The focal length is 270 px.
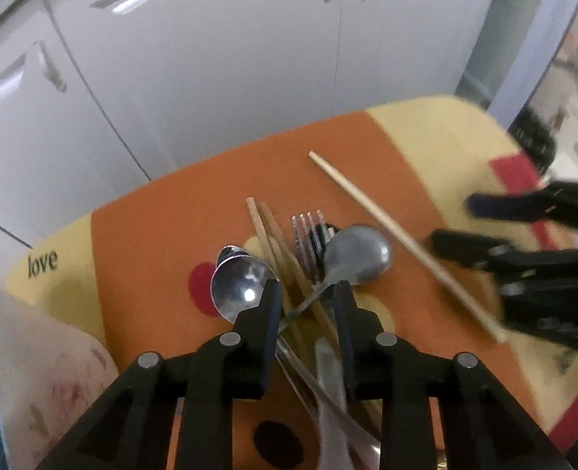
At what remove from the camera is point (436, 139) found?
21.0 cm

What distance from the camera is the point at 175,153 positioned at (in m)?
0.525

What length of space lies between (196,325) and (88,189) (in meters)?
0.534

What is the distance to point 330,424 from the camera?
117mm

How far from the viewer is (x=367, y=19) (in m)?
0.375

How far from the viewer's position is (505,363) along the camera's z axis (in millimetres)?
131

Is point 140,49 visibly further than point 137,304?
Yes

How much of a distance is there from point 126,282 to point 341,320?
159 mm

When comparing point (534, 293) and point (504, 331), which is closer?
point (534, 293)

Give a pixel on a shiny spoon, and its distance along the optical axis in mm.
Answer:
[236, 284], 156 mm

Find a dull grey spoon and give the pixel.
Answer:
(357, 254)

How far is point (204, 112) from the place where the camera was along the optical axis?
462mm

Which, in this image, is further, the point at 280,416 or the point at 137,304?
the point at 137,304

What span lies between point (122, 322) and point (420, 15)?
0.687 m

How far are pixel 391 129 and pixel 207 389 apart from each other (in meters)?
0.233

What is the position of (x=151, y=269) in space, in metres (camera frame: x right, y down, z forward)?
(-0.098, 0.025, 0.176)

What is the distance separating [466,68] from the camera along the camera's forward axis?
1.972 ft

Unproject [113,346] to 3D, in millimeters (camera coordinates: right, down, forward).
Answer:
(-127, 81, 153)

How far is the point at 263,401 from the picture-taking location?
139 mm
